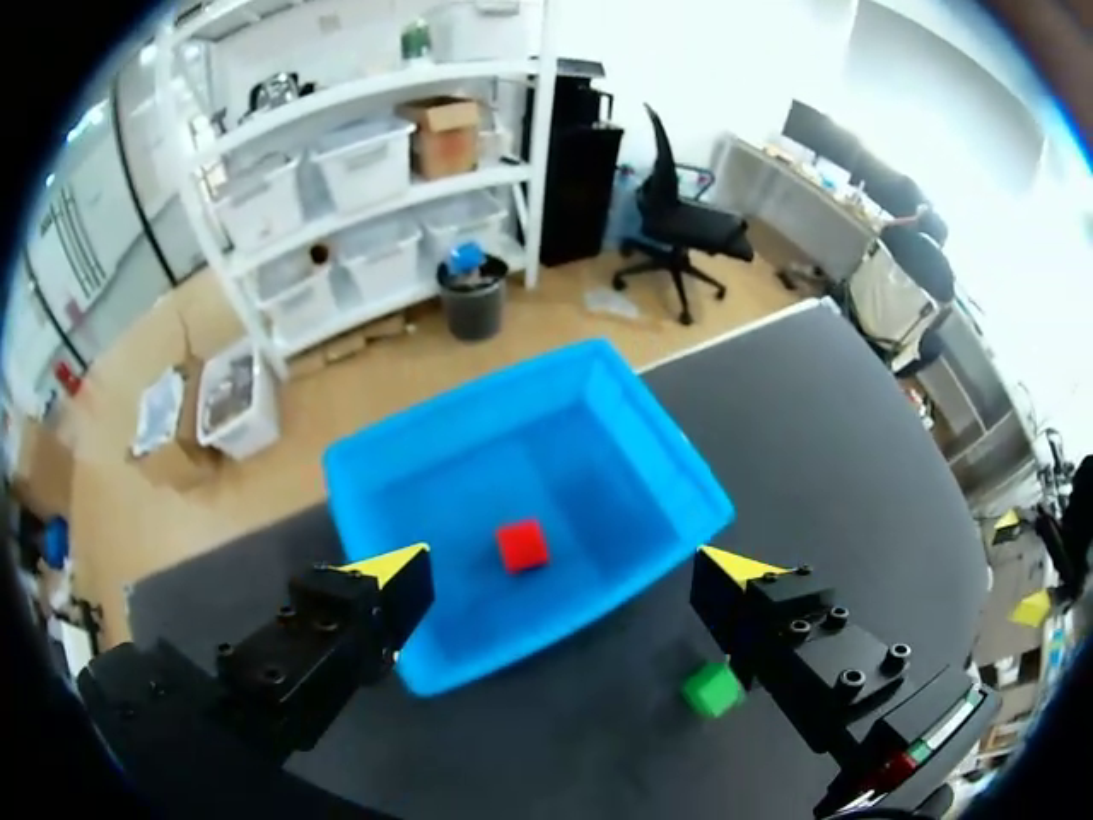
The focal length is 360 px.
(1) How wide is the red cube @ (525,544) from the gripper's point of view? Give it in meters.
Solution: The width across the red cube @ (525,544) works out to 0.030 meters.
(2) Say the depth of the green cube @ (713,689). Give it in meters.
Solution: Seen from the camera, the green cube @ (713,689) lies at a depth of 0.185 meters.
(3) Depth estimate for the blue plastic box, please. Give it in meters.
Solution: From the lens, the blue plastic box is about 0.319 meters away.
